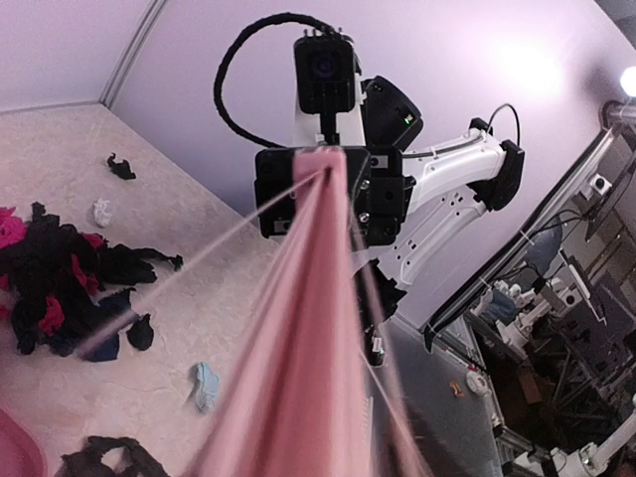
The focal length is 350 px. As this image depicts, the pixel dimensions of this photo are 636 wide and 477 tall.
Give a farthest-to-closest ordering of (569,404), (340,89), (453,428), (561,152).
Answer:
(569,404) > (561,152) > (453,428) > (340,89)

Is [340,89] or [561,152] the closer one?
[340,89]

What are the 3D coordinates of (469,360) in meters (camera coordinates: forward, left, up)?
(0.912, -0.435, -0.351)

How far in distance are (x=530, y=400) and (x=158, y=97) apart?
3.14 meters

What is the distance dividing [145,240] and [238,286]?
165mm

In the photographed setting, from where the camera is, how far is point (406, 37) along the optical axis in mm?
630

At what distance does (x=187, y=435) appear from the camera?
0.30 meters

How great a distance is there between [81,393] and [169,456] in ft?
0.34

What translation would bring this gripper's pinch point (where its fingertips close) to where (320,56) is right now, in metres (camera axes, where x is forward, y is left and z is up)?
(0.089, 0.000, 0.155)

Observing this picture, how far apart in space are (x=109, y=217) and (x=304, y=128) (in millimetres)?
382

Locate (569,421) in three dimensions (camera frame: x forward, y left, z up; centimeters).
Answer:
(249.3, -245.8, -179.4)

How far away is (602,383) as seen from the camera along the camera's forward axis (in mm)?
2380

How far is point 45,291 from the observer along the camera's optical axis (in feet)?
0.88

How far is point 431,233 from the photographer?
1.796ft

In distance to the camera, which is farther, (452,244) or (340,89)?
(452,244)

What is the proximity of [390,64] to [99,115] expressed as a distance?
65.0cm

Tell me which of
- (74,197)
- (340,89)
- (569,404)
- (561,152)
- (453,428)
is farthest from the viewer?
(569,404)

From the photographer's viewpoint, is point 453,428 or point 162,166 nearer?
point 453,428

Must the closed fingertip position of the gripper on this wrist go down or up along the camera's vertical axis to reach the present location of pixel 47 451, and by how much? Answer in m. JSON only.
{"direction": "down", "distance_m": 0.130}

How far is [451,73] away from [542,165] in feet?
0.94

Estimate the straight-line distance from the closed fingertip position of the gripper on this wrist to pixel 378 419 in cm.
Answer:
47.2

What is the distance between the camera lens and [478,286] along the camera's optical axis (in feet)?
2.54

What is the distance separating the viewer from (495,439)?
641mm

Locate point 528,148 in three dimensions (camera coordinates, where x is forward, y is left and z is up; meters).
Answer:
(0.657, -0.457, 0.197)

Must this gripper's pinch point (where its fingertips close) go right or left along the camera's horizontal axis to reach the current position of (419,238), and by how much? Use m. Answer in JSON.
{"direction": "right", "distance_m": 0.161}

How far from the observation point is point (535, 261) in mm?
744

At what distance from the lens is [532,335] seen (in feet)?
4.20
